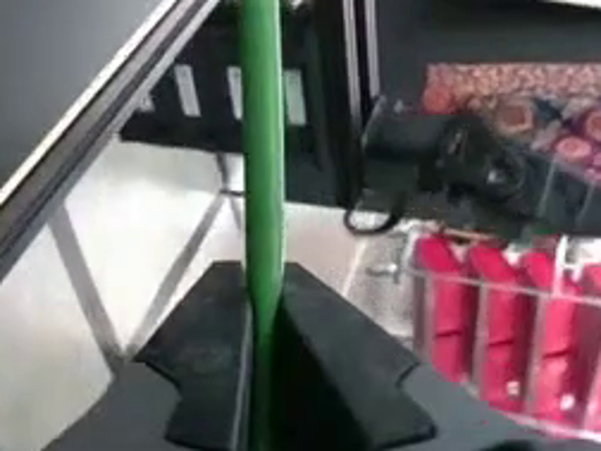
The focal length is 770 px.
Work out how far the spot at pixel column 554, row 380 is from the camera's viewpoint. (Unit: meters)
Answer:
Roughly 5.07 m.
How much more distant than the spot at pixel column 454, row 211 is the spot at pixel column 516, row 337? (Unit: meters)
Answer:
About 4.39 m further away.
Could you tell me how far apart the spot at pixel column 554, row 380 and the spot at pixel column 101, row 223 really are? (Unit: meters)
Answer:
Approximately 3.75 m.
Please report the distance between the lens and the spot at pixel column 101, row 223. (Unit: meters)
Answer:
The camera is 2.09 m from the spot at pixel column 101, row 223.
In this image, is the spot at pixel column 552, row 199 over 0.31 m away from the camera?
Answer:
yes
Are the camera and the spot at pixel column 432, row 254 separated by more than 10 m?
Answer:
no
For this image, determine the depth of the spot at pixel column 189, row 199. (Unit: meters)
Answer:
The spot at pixel column 189, row 199 sits about 2.63 m away.
